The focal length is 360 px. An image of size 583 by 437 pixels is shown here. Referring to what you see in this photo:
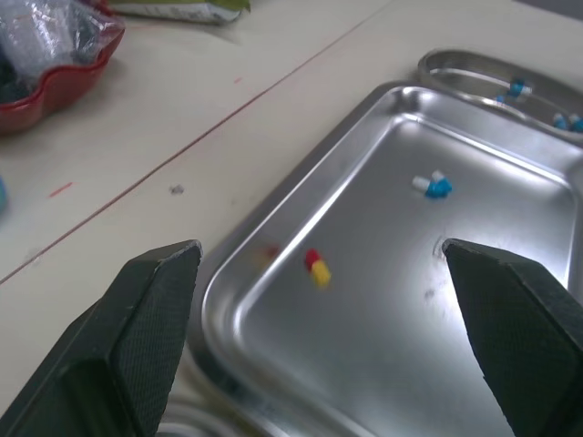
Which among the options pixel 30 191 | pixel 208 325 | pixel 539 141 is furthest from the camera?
pixel 539 141

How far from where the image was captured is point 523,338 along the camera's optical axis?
6.8cm

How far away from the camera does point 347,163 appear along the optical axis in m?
0.266

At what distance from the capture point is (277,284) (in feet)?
0.660

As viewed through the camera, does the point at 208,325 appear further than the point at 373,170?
No

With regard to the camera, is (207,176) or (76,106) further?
(76,106)

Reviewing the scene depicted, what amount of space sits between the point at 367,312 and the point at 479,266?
0.395 ft

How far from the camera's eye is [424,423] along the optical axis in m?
0.162

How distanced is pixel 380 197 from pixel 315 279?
0.086 m

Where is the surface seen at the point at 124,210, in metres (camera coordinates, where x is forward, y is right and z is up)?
(0.222, -0.106, 0.006)

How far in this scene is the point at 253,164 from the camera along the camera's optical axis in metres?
0.260

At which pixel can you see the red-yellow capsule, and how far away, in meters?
(315, 269), 0.208 meters

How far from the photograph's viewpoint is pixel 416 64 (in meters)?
0.392

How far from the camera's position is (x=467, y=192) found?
0.268 m

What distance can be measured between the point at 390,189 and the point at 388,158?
35mm

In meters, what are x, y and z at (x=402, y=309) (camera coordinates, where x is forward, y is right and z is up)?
(0.199, 0.060, -0.050)

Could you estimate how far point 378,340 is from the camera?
186 mm

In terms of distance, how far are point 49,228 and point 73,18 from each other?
149 millimetres
